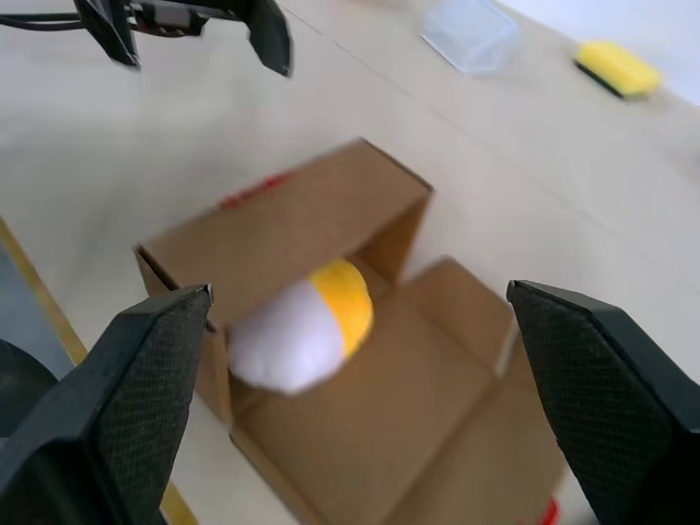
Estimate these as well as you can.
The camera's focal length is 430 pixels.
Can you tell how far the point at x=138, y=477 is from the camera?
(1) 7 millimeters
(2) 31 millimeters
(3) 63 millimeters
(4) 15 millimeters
(3)
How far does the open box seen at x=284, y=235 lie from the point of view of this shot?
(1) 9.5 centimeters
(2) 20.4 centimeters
(2)
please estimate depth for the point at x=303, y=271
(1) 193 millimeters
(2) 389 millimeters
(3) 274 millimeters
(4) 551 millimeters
(1)
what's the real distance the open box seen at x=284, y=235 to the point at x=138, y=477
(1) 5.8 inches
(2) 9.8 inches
(1)
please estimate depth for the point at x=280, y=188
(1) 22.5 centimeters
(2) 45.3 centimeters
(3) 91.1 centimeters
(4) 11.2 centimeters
(1)
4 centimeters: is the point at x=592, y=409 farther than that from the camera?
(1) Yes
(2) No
(1)
